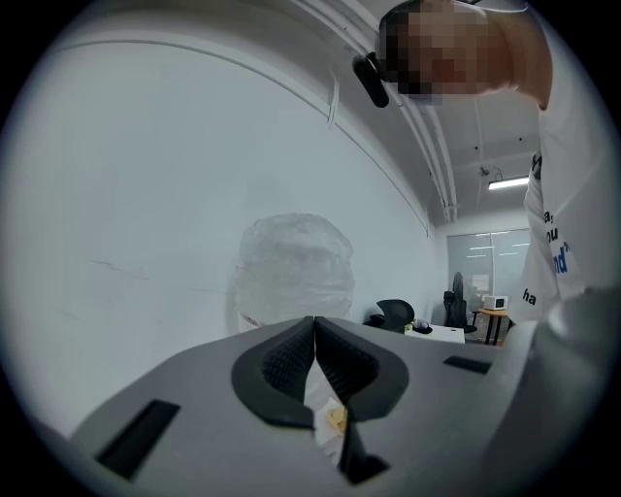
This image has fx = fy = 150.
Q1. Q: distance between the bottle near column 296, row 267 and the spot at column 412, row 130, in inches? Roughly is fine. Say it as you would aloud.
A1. Sixty-seven inches.

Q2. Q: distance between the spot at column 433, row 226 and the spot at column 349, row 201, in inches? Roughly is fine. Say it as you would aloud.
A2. One hundred six inches.

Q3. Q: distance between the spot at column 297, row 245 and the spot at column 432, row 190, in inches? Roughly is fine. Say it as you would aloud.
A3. One hundred twenty-eight inches.

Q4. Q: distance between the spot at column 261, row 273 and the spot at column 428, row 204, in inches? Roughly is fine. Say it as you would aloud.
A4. One hundred nineteen inches.

